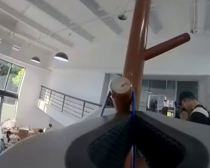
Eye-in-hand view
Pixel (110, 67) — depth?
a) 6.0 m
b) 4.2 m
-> b
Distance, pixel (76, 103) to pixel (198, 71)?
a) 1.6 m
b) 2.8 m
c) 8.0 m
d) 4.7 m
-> d
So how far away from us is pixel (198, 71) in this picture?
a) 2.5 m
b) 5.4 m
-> a
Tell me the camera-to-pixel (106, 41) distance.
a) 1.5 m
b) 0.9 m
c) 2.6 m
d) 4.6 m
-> d
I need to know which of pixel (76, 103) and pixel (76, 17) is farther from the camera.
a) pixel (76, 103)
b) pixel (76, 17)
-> a
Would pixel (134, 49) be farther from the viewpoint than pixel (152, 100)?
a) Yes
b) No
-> b
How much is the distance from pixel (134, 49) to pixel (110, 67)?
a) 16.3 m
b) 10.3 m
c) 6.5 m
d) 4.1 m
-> d
